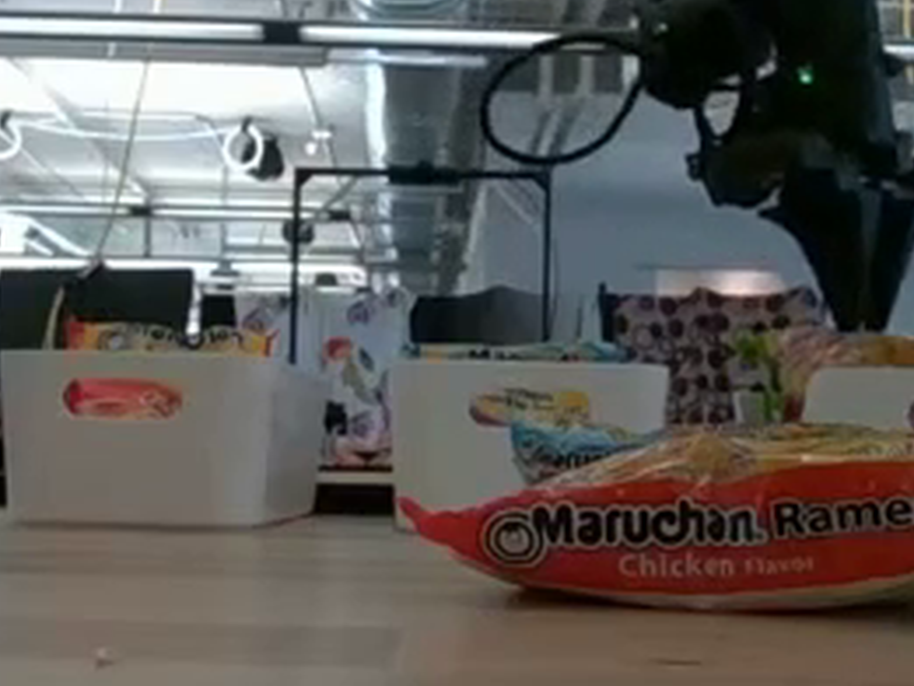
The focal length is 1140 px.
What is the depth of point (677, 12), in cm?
65.7
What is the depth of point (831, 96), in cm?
59.8
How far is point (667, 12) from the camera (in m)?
0.66
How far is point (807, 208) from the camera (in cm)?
58.7
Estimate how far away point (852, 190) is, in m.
0.57
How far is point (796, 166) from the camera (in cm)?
54.0
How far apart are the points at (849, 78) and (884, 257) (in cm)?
10.0
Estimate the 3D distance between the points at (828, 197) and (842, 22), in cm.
10.0
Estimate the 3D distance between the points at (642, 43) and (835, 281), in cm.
18.3
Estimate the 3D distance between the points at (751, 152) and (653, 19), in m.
0.15
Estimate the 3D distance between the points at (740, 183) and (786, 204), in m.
0.04
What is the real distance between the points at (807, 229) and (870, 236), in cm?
3.2
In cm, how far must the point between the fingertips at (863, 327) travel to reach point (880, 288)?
2.6
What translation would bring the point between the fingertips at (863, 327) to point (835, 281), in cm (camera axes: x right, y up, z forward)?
-2.0, 2.4, -1.6
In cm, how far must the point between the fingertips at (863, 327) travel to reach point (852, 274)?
3.8
